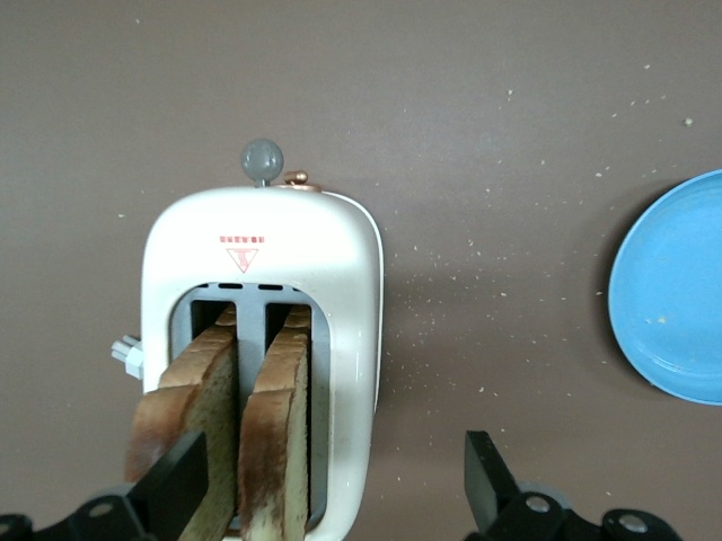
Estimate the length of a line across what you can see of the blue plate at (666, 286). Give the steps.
True size ≈ 16.7 cm
Edge pixels: (665, 194), (665, 390)
Size in the image = 390 - 194 = 196 px
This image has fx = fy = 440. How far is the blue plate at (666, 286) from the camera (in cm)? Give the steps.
Distance from the camera = focal length × true size / size in the image = 440 × 16.7 / 196 = 37.5 cm
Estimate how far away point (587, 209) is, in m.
0.37
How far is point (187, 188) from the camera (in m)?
0.39
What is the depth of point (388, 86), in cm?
36.6
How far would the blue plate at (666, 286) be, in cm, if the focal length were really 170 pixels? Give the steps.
Distance from the camera = focal length × true size / size in the image = 170 × 16.7 / 196 = 14.5 cm
